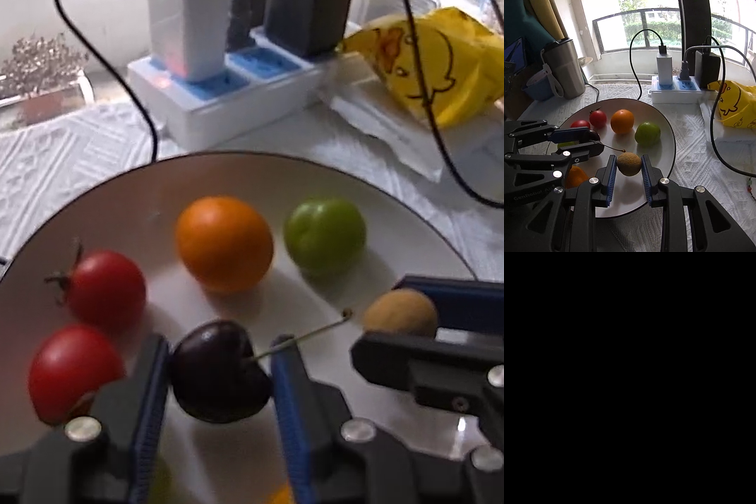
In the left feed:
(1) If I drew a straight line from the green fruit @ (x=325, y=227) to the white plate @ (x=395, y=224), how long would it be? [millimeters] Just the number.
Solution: 35
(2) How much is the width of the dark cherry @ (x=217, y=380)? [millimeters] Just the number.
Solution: 25
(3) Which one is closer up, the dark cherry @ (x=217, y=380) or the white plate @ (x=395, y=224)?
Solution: dark cherry
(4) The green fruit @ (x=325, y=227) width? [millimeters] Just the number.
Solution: 32
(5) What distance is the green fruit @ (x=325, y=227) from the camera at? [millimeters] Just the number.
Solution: 155
